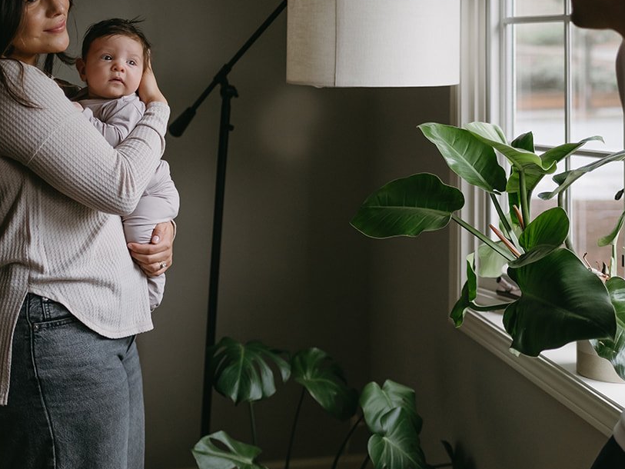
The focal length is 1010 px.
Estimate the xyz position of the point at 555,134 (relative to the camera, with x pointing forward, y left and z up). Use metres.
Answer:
(2.55, -0.62, 0.26)

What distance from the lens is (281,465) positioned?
400 centimetres

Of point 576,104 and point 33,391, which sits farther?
point 576,104

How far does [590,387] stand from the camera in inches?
78.6

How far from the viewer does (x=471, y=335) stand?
278cm

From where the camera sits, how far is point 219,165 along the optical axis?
133 inches

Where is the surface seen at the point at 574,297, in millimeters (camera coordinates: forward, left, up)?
(1753, -462, -112)

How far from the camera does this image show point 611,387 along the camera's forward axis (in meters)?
1.99

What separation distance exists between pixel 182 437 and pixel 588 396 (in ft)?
7.32

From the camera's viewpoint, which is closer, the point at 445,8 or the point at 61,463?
the point at 61,463

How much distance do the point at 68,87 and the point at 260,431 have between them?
203 cm

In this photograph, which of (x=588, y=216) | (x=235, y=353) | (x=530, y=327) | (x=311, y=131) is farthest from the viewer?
(x=311, y=131)

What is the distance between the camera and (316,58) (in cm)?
258

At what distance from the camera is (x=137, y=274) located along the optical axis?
2.22 metres

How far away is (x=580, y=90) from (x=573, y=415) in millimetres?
805

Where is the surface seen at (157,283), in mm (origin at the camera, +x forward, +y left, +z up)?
(2347, 351, -111)

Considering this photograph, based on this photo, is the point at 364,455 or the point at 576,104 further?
the point at 364,455

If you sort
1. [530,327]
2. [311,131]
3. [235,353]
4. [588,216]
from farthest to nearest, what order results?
[311,131] > [235,353] > [588,216] > [530,327]

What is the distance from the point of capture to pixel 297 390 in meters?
3.98

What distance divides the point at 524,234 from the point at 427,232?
1.23 metres

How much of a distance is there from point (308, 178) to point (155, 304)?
1.64m

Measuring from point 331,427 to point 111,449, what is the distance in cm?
206

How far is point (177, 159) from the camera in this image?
12.5 ft
